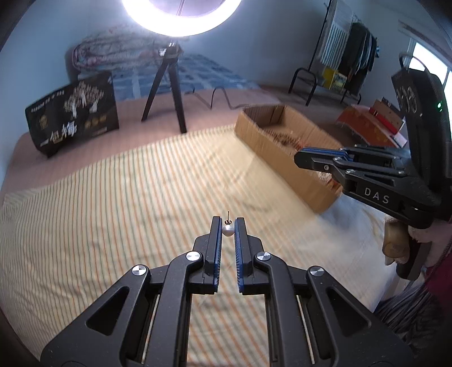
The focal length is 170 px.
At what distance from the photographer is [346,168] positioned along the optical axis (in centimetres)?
11.7

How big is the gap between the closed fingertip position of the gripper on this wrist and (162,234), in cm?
12.3

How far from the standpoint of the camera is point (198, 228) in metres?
0.228

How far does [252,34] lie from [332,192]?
186.4 centimetres

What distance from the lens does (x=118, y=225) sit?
203 millimetres

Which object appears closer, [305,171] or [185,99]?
[305,171]

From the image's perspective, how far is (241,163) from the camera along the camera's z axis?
326mm

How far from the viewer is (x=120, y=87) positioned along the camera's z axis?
545mm

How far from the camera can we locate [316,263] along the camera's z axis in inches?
8.42

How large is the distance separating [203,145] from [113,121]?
22.6cm

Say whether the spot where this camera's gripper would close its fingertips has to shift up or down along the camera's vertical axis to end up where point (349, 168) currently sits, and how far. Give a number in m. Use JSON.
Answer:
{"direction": "up", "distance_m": 0.042}

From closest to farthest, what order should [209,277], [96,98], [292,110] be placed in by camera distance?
[209,277] → [96,98] → [292,110]

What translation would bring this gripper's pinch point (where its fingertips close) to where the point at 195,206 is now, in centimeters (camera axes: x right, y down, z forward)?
(-4.5, 0.6, 11.9)

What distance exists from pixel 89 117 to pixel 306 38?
94.83 inches

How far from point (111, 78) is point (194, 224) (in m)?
0.350

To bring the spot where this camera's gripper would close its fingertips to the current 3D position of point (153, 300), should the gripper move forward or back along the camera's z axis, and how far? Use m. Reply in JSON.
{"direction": "back", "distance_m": 0.073}

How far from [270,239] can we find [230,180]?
118mm

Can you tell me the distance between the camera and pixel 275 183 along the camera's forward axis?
30.7cm

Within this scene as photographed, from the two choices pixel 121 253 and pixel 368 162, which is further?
pixel 121 253

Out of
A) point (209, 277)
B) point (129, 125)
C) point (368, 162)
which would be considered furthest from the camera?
point (129, 125)

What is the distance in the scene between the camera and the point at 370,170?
0.101 m

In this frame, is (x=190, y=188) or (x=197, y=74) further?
(x=197, y=74)

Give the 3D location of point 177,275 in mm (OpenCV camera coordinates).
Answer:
(-20, 39, 61)

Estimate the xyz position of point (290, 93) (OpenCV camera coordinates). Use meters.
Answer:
(0.792, -1.037, 1.852)

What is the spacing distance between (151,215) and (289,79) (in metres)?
2.394

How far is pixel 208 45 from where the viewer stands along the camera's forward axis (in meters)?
1.294

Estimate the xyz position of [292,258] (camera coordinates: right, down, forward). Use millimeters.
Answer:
(94, 114, 217)
